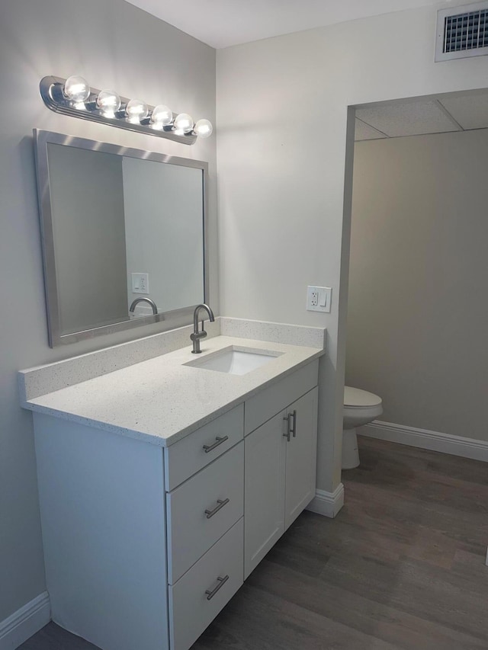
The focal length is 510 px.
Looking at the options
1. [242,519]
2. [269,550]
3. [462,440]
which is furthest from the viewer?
[462,440]

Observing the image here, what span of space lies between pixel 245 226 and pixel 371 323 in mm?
1325

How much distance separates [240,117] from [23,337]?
1506 mm

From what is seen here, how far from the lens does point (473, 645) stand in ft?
5.83

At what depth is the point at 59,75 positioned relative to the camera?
172 cm

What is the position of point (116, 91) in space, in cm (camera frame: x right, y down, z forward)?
(-49, -90, 195)

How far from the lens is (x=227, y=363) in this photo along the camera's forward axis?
98.2 inches

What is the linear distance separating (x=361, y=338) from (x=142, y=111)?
2.18 metres

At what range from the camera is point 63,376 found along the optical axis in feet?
5.95

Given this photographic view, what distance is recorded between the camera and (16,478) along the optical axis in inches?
67.4

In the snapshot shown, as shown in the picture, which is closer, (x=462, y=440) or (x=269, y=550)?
(x=269, y=550)

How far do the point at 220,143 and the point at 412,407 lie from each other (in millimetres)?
2081

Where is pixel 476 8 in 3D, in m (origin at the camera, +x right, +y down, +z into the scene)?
(0.84, -1.15, 1.85)

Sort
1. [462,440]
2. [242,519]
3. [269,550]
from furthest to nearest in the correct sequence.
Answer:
[462,440]
[269,550]
[242,519]

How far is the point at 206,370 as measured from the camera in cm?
207

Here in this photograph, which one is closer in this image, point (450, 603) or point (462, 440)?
point (450, 603)

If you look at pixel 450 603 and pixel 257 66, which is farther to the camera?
pixel 257 66

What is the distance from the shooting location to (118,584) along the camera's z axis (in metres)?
1.62

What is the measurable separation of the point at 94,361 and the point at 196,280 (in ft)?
2.53

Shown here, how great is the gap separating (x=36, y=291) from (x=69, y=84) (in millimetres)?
682

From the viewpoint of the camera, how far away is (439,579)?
6.92 feet

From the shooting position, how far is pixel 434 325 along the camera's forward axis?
3.24 metres

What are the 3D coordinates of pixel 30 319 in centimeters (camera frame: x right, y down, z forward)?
(-72, -2, 171)
